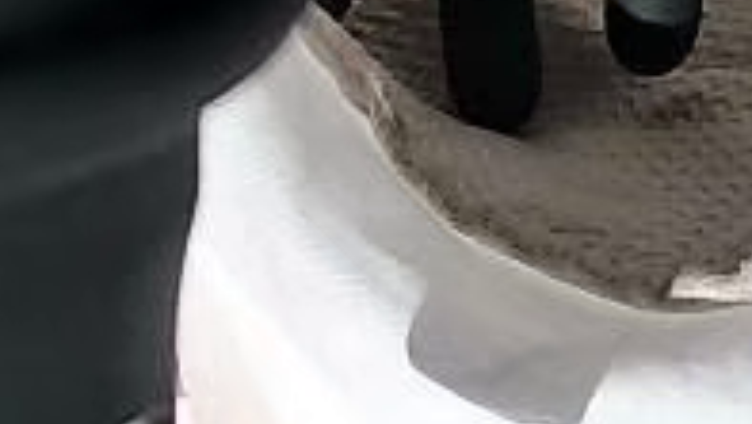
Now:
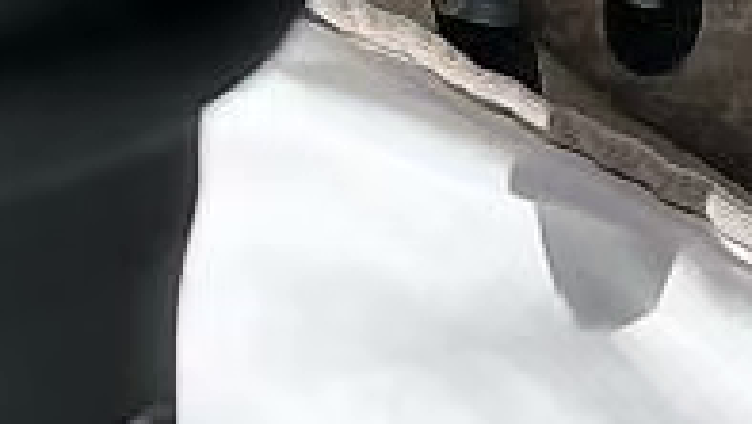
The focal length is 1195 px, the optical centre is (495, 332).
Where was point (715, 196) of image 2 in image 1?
moved
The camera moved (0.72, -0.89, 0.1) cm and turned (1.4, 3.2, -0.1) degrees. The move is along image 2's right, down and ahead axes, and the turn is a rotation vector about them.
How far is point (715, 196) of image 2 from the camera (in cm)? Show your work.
In image 1: it moved, so can't triangulate
Estimated depth ~ 17.6 cm
